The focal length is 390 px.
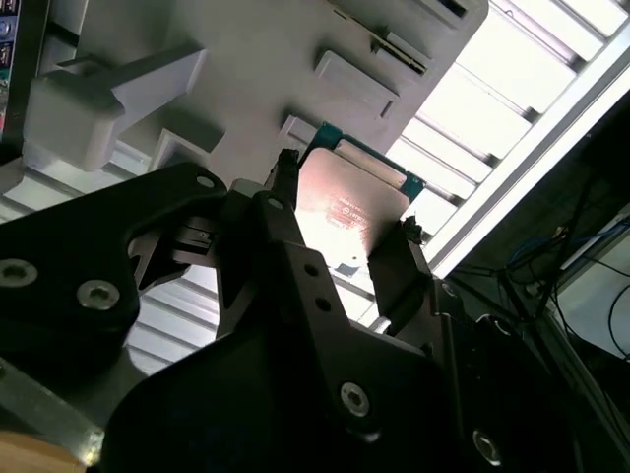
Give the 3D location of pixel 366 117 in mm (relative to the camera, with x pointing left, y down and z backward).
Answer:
(-37, -81, -272)

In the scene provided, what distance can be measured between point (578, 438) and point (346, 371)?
54mm

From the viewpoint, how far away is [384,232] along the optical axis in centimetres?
14.9

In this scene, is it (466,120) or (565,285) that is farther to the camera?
(565,285)

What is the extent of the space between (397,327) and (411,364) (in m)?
0.040

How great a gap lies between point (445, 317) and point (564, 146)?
0.828 ft

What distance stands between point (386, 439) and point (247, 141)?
254 millimetres

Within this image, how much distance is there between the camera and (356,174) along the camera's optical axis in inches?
5.50

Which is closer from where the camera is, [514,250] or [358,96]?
[358,96]

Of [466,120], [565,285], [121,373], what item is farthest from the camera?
[565,285]

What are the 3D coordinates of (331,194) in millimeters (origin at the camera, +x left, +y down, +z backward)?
(-7, -15, -143)

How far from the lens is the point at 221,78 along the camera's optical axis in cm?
26.4

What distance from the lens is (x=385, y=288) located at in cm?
13.9

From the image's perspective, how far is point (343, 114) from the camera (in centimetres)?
27.3

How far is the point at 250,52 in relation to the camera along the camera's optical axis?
0.255 metres

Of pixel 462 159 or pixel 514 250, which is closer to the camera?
pixel 462 159

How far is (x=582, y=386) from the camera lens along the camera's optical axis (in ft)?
3.331

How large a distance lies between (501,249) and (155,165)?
129.1cm

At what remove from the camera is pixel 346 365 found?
0.222 ft

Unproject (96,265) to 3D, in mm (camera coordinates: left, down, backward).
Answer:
(38, 5, -69)

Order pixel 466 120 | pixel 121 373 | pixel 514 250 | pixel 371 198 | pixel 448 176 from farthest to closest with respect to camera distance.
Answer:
pixel 514 250, pixel 448 176, pixel 466 120, pixel 371 198, pixel 121 373

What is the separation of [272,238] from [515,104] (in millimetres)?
251

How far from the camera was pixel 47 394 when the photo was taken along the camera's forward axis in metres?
0.056
